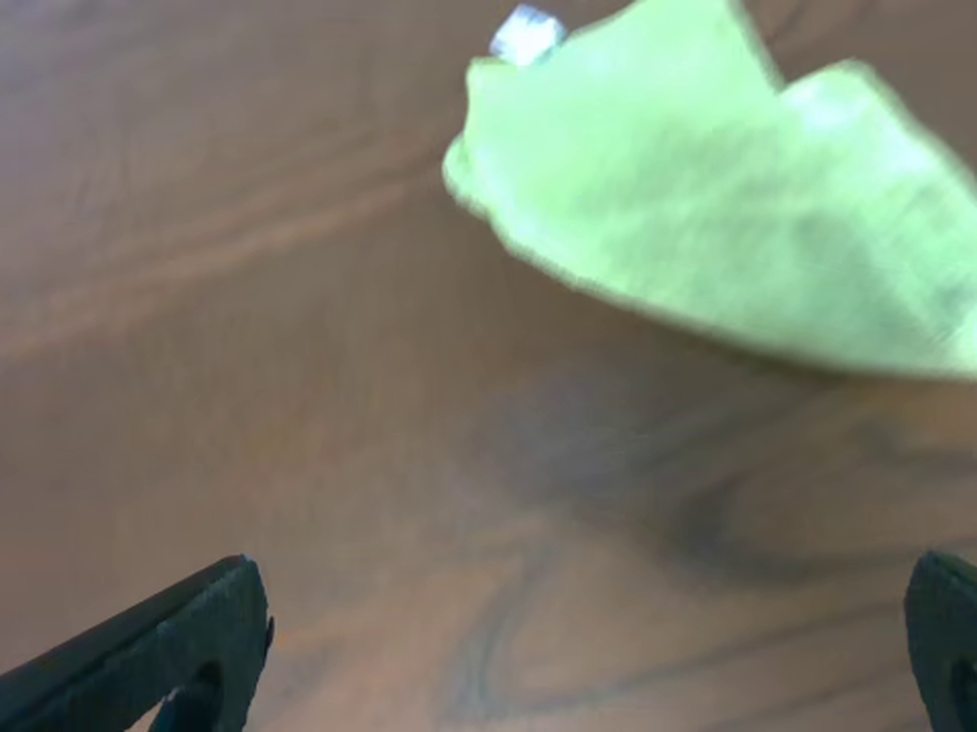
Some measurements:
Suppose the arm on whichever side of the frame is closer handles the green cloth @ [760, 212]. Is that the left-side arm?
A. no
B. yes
A. no
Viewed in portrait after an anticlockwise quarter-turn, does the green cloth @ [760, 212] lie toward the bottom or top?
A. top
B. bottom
A. top
